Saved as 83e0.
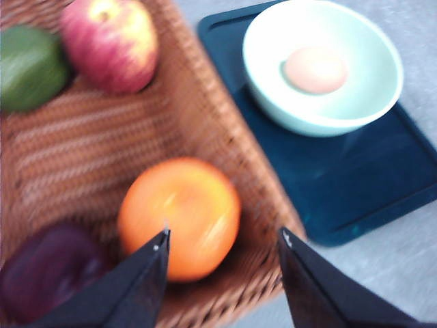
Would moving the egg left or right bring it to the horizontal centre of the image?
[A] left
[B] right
[A] left
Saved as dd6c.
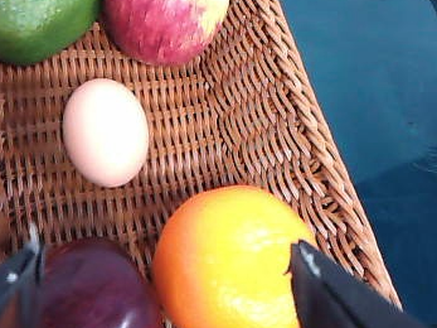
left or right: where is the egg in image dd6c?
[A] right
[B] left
[B] left
